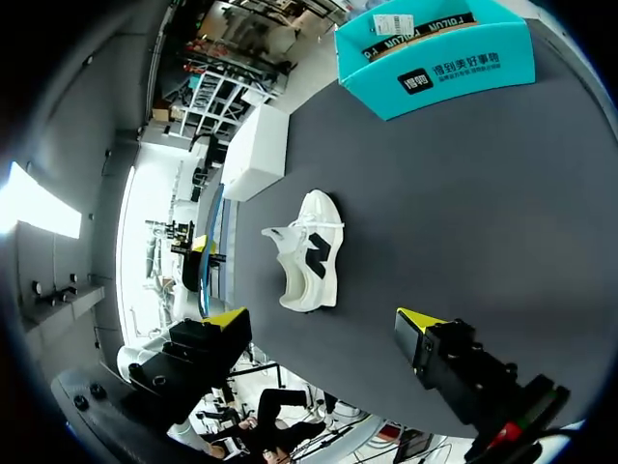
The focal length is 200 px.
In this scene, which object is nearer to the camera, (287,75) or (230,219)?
(230,219)

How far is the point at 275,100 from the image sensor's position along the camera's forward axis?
2.909 m

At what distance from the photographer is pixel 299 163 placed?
63.3cm

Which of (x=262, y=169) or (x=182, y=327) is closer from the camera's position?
(x=182, y=327)

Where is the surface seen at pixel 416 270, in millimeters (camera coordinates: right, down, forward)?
(167, 58, 334)

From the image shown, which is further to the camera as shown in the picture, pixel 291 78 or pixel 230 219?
pixel 291 78

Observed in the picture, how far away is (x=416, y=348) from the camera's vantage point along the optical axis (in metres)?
0.075

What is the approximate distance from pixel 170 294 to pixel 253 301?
127.1 cm

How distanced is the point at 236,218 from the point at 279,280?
56.6cm

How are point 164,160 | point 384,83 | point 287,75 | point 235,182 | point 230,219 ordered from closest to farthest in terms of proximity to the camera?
point 384,83 → point 235,182 → point 230,219 → point 287,75 → point 164,160

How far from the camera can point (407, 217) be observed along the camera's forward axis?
0.357 metres

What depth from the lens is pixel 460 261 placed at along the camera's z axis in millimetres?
277

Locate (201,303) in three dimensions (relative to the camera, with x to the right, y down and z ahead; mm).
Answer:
(-232, 124, 320)

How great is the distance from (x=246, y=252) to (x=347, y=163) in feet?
2.047

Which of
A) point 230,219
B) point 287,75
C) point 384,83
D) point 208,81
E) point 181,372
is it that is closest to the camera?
point 181,372

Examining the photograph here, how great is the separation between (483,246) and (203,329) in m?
0.355

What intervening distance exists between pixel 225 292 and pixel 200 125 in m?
4.224

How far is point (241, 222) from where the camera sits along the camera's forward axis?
964 millimetres

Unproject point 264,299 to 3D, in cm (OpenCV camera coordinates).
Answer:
(-22.7, 23.4, 72.8)

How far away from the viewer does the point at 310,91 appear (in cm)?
212.4

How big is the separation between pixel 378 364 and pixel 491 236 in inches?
13.10

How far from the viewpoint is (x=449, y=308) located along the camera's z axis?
0.278 meters

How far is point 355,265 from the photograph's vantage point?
436 millimetres
